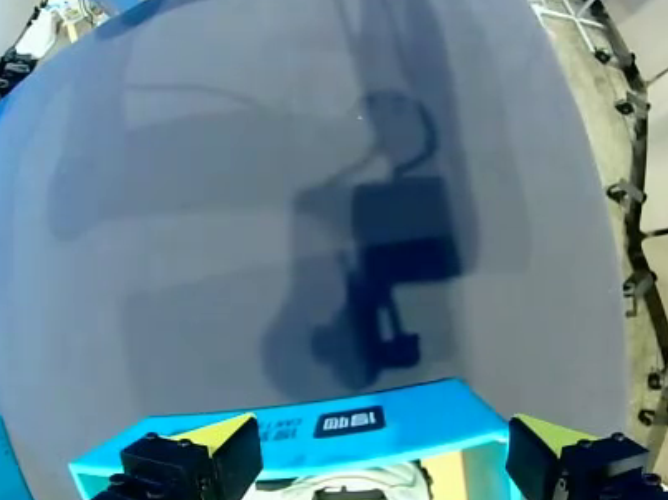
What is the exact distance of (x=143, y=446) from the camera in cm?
6.8

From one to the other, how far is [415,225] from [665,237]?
1.130m

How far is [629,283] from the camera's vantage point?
39.26 inches

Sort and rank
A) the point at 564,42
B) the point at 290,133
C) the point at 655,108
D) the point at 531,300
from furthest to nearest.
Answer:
the point at 564,42
the point at 655,108
the point at 290,133
the point at 531,300

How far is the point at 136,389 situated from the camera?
34.7 centimetres

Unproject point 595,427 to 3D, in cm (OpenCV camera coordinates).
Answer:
(31.4, 21.3, 29.6)

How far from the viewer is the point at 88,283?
36.8 centimetres

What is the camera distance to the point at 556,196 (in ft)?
1.104

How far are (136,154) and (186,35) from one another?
0.615 feet

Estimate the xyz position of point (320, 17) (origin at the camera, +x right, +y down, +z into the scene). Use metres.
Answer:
(-0.029, -0.305, 0.386)

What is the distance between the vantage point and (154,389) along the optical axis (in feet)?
1.131

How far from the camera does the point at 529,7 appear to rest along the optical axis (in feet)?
1.224

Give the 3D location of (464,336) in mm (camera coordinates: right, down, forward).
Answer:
(131, 87, 326)

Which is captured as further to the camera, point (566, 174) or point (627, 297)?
point (627, 297)

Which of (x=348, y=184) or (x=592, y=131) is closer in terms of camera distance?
(x=348, y=184)

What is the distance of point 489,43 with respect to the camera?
0.367 m

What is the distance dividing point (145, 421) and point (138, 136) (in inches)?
13.52

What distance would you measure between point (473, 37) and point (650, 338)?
4.728ft

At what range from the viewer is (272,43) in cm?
38.6

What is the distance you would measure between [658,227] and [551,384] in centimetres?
105.1

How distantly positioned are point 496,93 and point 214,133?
13.00 inches

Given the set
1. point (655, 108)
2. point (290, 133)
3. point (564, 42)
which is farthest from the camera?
point (564, 42)

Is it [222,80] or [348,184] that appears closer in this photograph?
[348,184]
